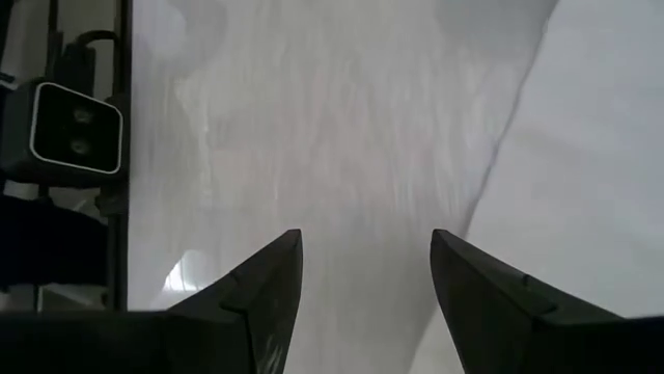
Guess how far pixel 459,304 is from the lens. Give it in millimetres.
About 86 mm.
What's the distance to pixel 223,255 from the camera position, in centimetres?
The camera is 17.2 cm from pixel 223,255.
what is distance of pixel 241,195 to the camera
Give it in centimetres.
17.4 cm, roughly.
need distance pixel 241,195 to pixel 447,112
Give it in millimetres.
Just about 107 mm.
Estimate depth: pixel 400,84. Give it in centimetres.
Estimated at 15.2 cm.
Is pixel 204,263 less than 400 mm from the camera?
Yes.
